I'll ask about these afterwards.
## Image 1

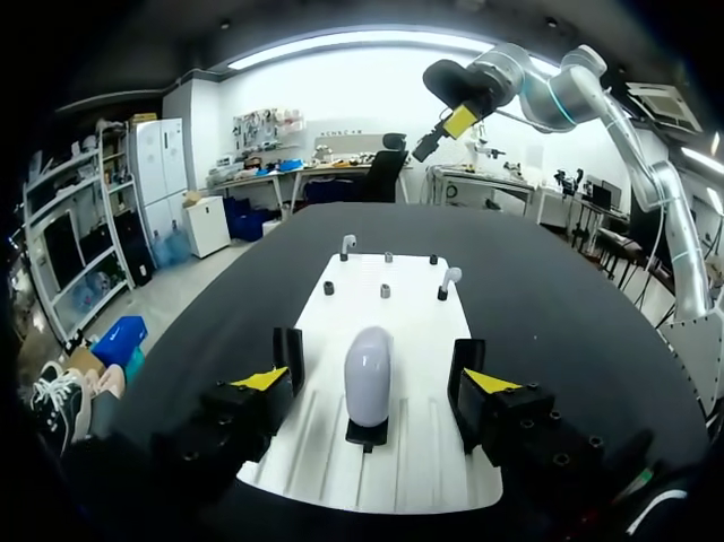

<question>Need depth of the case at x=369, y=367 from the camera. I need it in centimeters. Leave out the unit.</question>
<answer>10.8</answer>
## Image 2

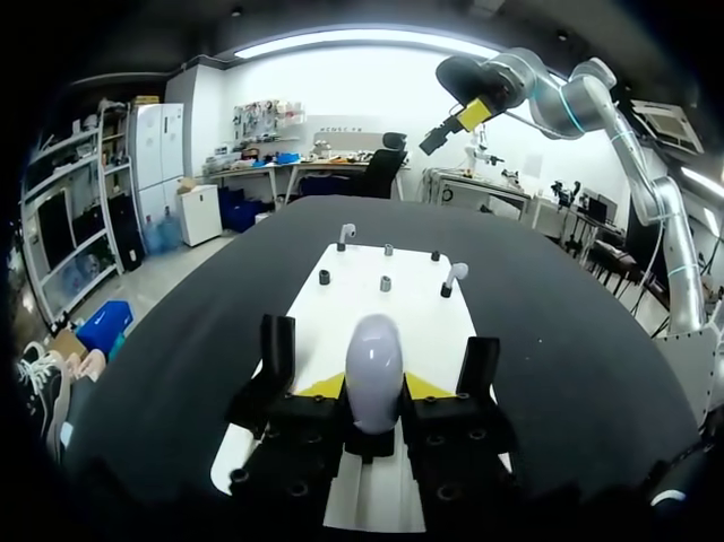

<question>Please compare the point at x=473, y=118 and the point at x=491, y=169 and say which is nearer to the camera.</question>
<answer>point at x=473, y=118</answer>
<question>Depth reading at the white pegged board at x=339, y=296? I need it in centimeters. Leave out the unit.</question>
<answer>21.7</answer>
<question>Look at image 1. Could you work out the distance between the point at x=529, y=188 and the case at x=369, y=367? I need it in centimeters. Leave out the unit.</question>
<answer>256.3</answer>
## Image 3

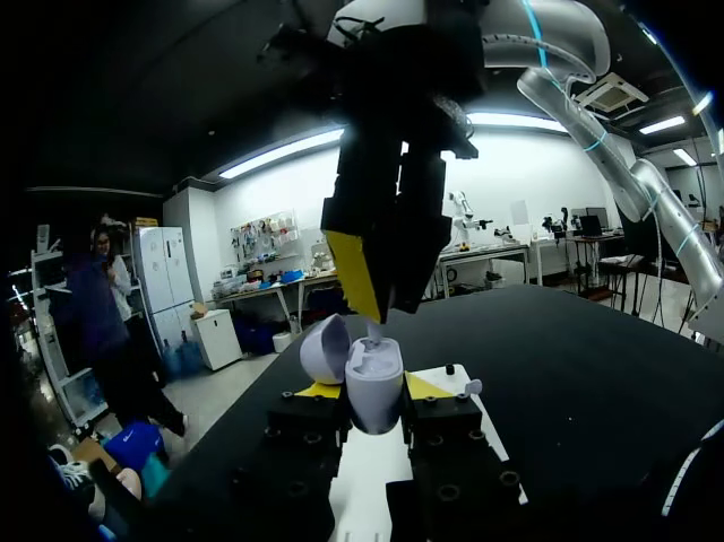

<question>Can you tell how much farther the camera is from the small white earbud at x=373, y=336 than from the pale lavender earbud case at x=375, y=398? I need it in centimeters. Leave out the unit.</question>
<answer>2.3</answer>
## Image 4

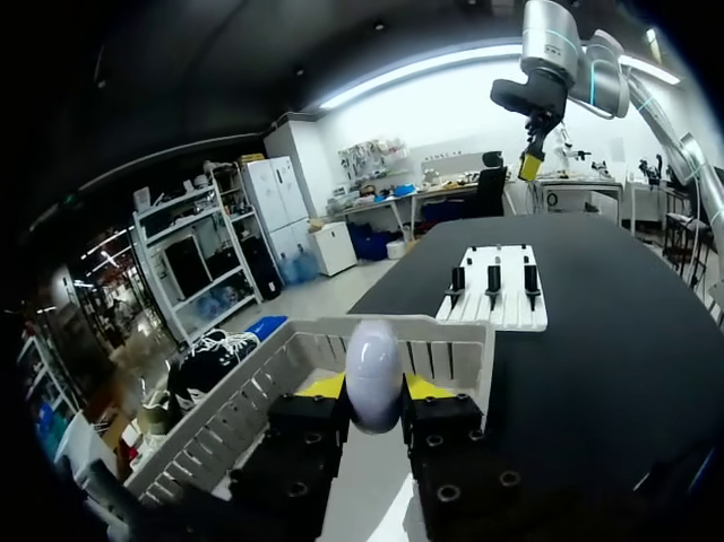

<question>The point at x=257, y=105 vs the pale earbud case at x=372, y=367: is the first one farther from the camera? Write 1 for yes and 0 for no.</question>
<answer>1</answer>
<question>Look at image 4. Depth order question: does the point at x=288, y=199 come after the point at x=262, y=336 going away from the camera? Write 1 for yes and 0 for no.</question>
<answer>1</answer>
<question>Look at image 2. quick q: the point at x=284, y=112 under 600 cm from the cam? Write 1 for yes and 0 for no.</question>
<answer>1</answer>
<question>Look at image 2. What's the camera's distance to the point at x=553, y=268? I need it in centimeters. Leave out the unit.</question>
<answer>34.9</answer>
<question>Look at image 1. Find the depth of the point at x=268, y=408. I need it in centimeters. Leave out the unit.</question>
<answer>7.7</answer>
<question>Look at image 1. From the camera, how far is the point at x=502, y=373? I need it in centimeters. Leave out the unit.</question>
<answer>17.0</answer>
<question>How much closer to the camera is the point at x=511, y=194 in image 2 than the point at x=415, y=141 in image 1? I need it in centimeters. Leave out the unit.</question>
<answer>55.8</answer>
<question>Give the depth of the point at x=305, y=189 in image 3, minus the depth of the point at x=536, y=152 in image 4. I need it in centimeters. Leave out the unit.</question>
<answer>280.9</answer>
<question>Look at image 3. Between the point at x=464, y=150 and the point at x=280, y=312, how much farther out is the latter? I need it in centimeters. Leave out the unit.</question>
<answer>291.1</answer>
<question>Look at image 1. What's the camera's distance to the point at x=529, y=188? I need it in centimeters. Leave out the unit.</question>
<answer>191.8</answer>
